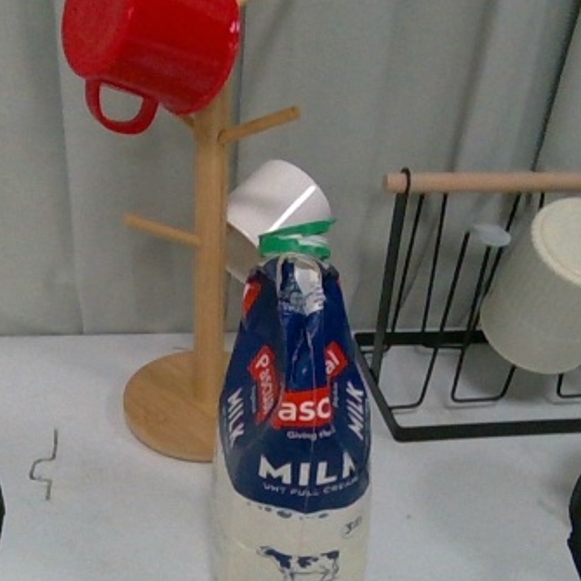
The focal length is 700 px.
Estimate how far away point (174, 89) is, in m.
0.367
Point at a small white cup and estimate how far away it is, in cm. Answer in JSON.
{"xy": [277, 197], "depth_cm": 46.5}
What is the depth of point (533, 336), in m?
0.454
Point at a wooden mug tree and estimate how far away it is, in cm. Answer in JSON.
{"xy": [169, 400], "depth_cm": 51.7}
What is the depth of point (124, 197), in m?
0.523
